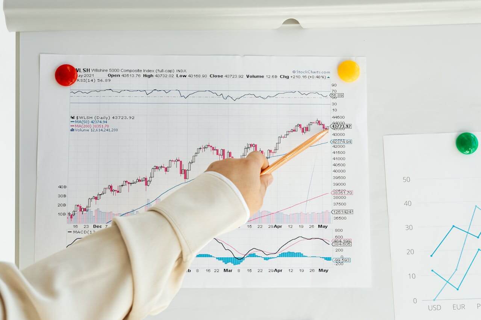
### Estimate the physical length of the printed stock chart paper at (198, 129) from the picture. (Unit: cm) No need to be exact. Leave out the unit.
30

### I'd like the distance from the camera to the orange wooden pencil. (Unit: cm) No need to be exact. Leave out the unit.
46

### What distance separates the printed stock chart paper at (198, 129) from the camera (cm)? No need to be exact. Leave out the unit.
47

